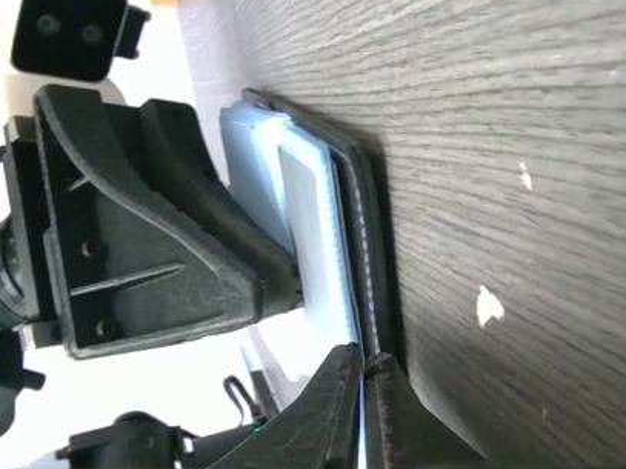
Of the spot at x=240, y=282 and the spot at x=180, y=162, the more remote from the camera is the spot at x=180, y=162.
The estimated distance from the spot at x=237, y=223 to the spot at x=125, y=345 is 2 in.
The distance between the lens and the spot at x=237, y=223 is 9 in.
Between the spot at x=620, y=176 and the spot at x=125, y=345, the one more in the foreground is the spot at x=620, y=176.
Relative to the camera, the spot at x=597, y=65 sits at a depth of 3 in.
